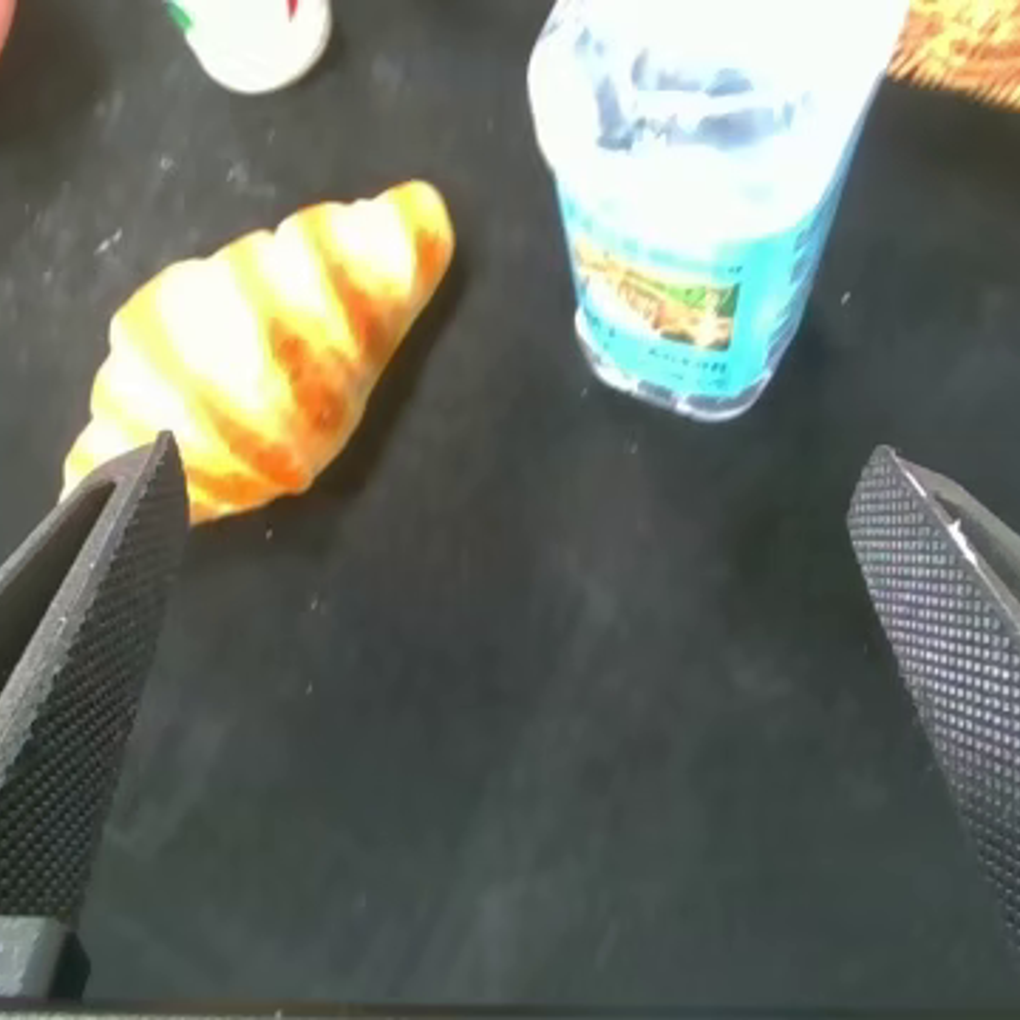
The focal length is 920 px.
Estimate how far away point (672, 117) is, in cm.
16.0
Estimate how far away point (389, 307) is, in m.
0.281
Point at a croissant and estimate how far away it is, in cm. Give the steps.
Pixel: (270, 338)
Endpoints: (150, 279), (366, 404)
Size in the image = √((366 − 150)² + (404 − 279)²) = 250 px
True size ≈ 7.5 cm
Distance = focal length × true size ÷ size in the image = 920 × 7.5 ÷ 250 = 27.6 cm
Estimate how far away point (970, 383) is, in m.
0.253
